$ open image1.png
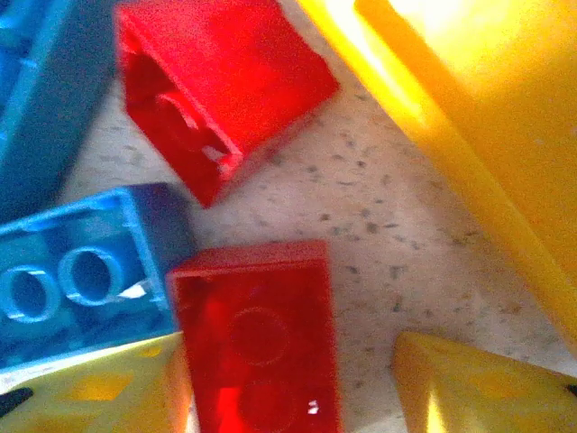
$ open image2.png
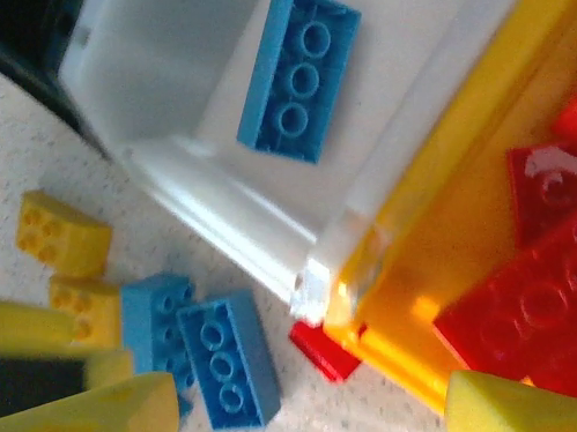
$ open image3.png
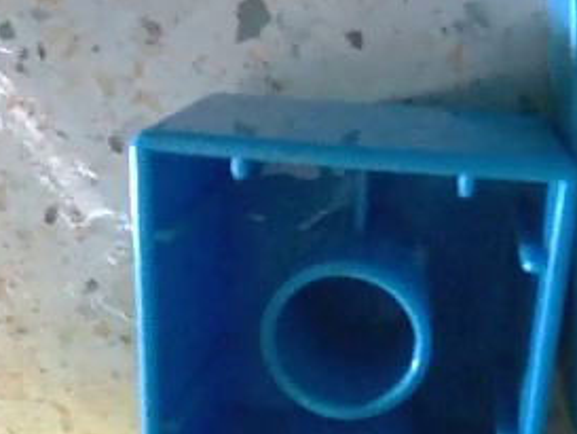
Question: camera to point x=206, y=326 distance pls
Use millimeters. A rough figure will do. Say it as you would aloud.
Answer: seventy-three millimetres

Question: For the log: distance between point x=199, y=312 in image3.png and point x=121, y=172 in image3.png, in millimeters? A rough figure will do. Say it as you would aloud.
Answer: twenty-two millimetres

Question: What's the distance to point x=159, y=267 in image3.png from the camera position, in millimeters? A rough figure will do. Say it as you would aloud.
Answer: sixty-four millimetres

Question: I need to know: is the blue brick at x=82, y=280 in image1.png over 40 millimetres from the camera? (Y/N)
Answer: Y

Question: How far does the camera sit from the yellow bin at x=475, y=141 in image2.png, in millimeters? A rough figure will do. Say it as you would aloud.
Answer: one hundred seventeen millimetres

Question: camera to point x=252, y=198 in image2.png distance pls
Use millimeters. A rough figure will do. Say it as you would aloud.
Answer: two hundred eighteen millimetres

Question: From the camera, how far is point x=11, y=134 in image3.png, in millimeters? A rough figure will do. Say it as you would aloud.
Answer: eighty-eight millimetres

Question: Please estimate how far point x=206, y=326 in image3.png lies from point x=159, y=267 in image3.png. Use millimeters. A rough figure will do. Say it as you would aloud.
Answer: twelve millimetres

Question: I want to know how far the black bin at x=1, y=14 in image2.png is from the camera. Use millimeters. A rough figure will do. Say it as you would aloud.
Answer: two hundred thirty-nine millimetres

